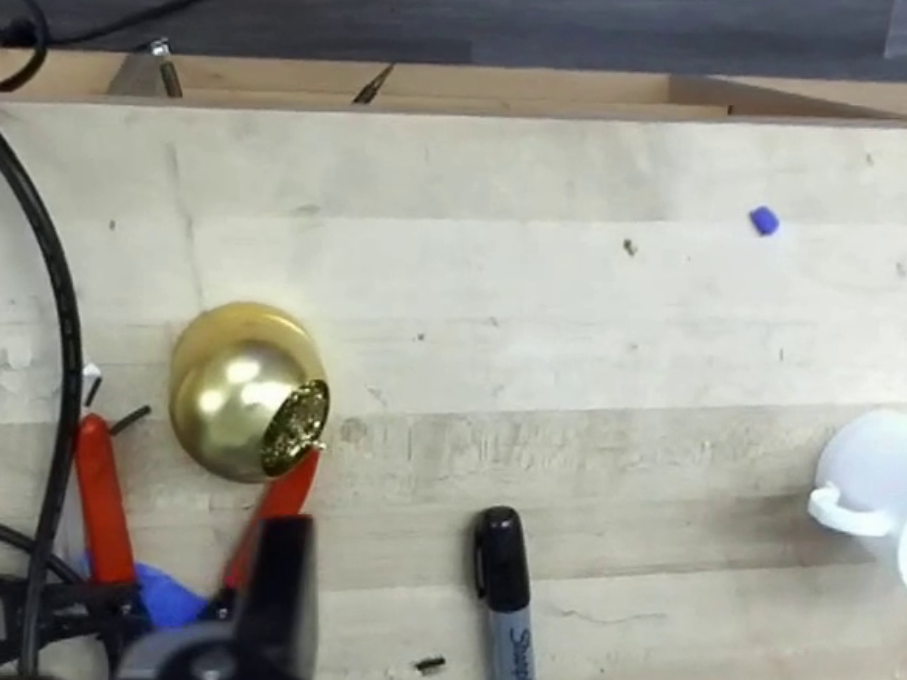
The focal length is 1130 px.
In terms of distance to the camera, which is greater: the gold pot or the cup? The cup
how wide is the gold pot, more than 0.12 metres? No
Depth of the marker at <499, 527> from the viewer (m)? 0.547 metres
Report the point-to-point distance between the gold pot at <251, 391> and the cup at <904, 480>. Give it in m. 0.303 metres
